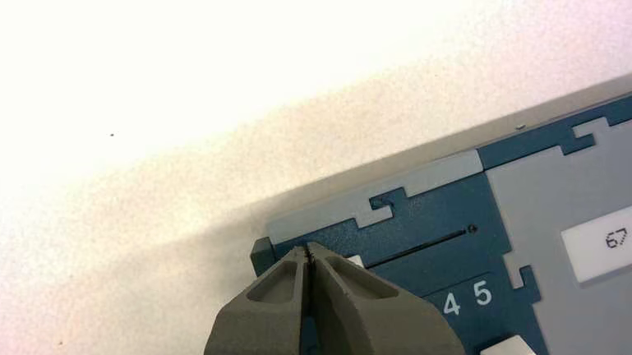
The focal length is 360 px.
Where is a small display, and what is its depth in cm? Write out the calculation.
Pixel: (602, 246)
Edge pixels: (595, 218), (613, 270)
Span in the image = sqrt((613 - 595)^2 + (270 - 218)^2) = 55 px
True span: about 2.5 cm
Depth = focal length * true span / span in the image = 360 * 2.5 / 55 = 16.4 cm
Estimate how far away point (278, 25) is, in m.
0.239
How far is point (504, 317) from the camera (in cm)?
15.4
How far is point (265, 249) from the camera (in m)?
0.152
